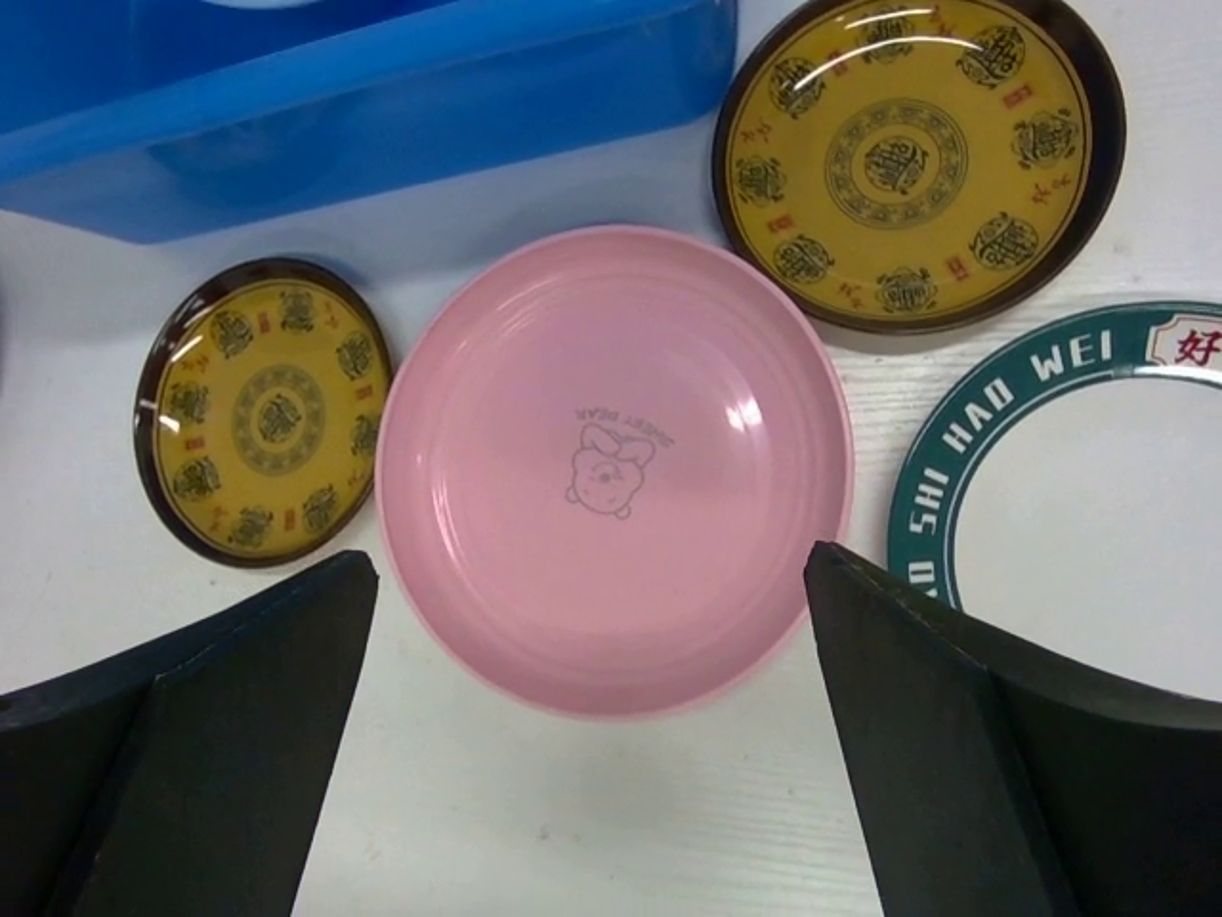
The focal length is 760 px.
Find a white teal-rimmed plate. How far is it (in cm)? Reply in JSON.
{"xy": [1058, 497], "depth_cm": 28.0}
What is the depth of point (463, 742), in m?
0.336
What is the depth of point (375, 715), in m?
0.348
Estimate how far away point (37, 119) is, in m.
0.364
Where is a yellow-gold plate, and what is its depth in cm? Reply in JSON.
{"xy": [264, 383], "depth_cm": 37.6}
